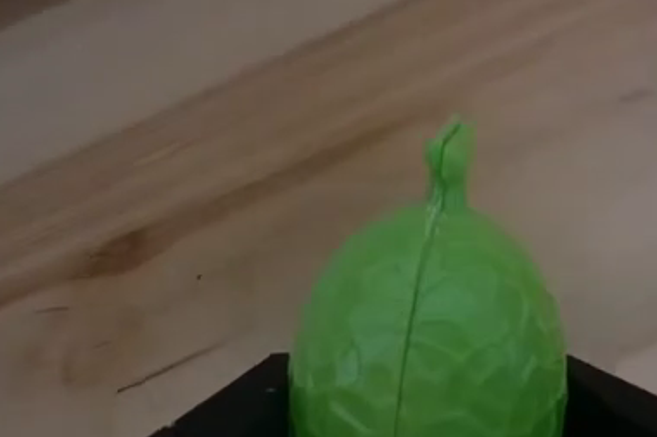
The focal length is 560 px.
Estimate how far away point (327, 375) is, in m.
0.084
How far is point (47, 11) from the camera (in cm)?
10.9
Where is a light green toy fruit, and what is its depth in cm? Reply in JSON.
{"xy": [429, 430], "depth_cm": 8.0}
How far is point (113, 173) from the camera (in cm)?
11.6
